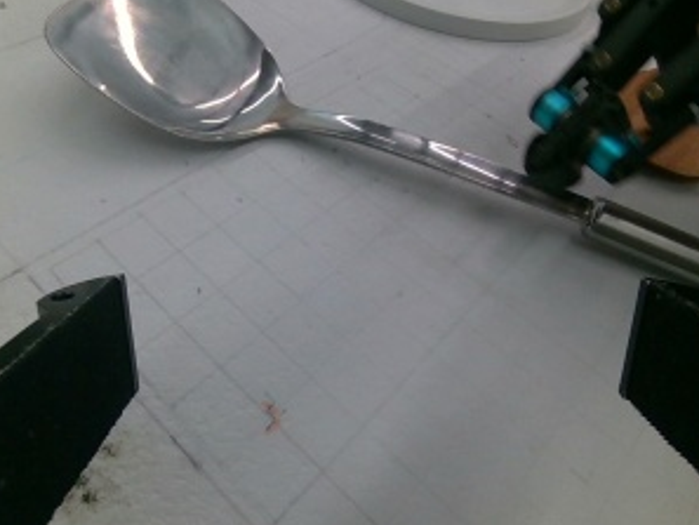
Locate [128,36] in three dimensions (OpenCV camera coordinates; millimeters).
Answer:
(-96, -98, 217)

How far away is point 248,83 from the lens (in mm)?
241

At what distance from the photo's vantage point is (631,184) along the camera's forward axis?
10.45 inches

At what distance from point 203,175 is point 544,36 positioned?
0.250 m

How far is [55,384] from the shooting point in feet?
0.222

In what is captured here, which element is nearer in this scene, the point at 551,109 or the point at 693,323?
the point at 693,323

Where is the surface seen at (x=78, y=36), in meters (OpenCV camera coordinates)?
(-0.114, -0.095, 0.210)

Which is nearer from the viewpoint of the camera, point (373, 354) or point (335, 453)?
point (335, 453)

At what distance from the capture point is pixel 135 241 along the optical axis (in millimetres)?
193

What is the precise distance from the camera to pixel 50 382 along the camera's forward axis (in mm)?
67

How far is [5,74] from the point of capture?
236 mm

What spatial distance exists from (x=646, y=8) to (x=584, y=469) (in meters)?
0.166

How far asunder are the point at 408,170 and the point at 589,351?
11.0cm

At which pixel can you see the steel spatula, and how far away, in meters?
[182,67], 0.227 meters

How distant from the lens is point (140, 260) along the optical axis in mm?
188

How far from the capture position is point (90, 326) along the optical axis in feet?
0.252

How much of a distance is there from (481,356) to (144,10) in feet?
0.669

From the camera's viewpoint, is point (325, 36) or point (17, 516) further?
point (325, 36)
